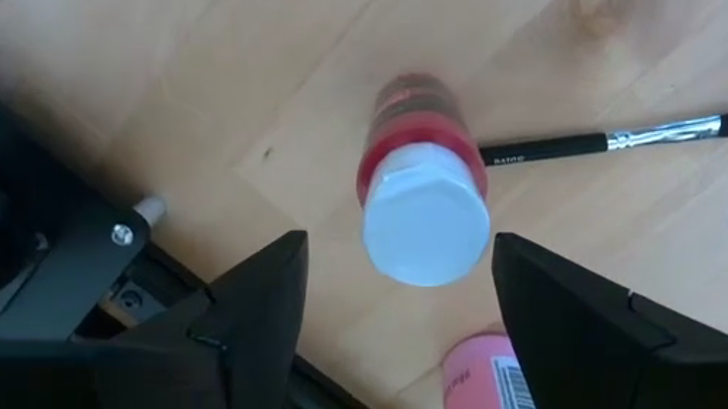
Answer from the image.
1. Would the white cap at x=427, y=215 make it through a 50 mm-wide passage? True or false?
True.
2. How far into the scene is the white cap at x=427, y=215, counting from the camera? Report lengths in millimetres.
97 mm.
